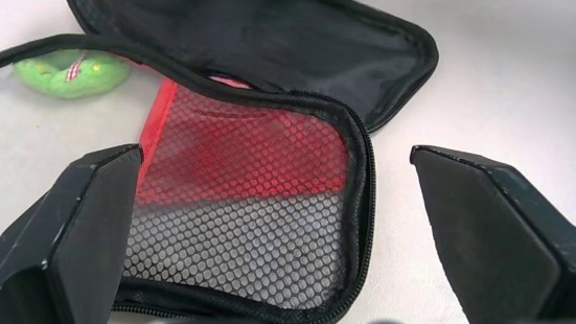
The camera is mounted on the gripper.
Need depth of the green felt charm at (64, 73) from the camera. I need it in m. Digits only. 0.257
